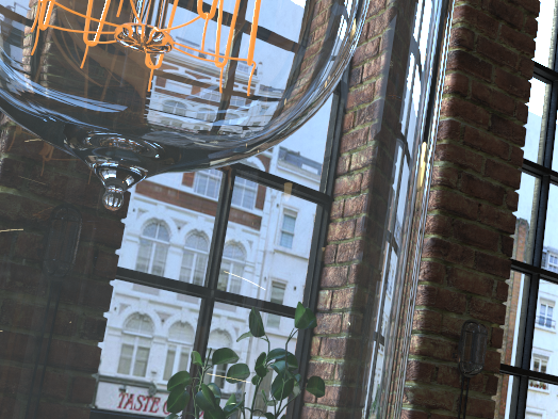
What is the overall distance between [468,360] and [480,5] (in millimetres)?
995

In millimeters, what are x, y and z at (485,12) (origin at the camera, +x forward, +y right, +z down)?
(2708, 584, -559)

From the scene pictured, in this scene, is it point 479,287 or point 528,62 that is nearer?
point 479,287

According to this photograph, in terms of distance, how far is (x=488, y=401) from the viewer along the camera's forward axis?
259cm

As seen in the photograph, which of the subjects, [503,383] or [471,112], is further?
[503,383]

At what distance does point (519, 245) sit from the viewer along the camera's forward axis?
3166mm

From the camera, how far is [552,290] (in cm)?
325

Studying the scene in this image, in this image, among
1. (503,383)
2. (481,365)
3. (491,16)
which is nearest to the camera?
(481,365)

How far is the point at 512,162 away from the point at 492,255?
0.28m

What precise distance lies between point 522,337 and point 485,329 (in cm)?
68

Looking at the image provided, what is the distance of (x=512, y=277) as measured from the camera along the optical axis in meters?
3.13

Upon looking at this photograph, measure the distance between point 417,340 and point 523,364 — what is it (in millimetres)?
808

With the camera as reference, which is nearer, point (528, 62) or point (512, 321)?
point (528, 62)

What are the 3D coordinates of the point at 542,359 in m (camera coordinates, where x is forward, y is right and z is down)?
(3.20, 0.89, 0.51)

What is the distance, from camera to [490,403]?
2.60 meters

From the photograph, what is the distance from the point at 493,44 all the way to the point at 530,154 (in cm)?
65

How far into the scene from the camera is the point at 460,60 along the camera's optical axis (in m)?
2.62

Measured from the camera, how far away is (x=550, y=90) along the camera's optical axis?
131 inches

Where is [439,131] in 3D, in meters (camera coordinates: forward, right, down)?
(2.60, 0.44, -0.21)

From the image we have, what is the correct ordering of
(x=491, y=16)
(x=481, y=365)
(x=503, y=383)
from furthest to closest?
1. (x=503, y=383)
2. (x=491, y=16)
3. (x=481, y=365)

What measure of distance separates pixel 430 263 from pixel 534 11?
34.3 inches

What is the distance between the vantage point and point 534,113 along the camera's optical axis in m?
3.26

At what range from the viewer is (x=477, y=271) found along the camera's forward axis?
2.62m
